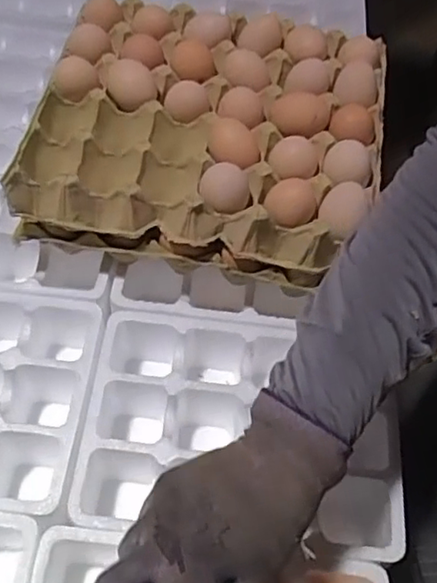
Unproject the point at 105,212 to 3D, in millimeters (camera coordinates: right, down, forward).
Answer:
(-90, -61, 495)

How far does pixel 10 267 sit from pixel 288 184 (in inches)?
10.86

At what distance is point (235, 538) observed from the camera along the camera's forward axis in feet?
0.977

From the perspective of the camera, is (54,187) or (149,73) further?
(149,73)

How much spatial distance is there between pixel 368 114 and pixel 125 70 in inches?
8.49

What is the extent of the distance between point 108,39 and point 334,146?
24.2cm

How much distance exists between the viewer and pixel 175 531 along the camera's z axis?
0.306 metres

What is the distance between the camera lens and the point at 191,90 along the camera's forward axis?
56.5cm

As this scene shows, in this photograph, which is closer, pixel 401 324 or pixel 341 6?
pixel 401 324

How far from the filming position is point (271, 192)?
1.642 ft

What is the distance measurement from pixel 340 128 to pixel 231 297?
18.0cm

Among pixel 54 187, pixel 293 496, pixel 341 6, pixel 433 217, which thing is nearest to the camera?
pixel 293 496

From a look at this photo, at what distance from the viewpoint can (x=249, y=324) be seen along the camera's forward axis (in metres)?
0.521

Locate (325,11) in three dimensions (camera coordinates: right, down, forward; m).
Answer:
(0.133, -0.346, 0.813)

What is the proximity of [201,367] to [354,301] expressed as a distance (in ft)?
0.794

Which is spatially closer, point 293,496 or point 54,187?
point 293,496

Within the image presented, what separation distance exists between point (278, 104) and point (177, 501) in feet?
1.186

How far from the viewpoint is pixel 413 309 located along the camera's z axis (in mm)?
344

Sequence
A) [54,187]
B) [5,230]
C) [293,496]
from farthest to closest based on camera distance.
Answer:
[5,230] → [54,187] → [293,496]

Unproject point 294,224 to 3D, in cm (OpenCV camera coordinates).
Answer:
(6.0, -5.2, 49.9)

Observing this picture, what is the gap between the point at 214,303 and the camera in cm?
61.5

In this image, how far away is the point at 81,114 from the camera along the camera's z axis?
21.93 inches

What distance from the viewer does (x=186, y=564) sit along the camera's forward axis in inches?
11.46
